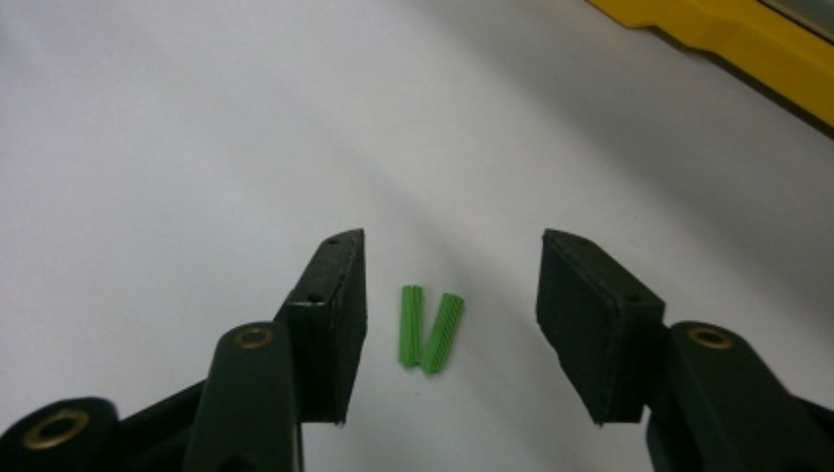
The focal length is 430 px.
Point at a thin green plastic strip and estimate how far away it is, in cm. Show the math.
Position in the image: (439, 347)
Endpoints: (430, 373), (454, 296)
Apparent size = √((454 - 430)² + (373 - 296)²) = 81 px
True size ≈ 2.5 cm
Distance from the camera = focal length × true size / apparent size = 430 × 2.5 / 81 = 13.3 cm
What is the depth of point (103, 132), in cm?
16.6
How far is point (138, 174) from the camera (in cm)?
15.9
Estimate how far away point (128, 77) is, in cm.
17.5
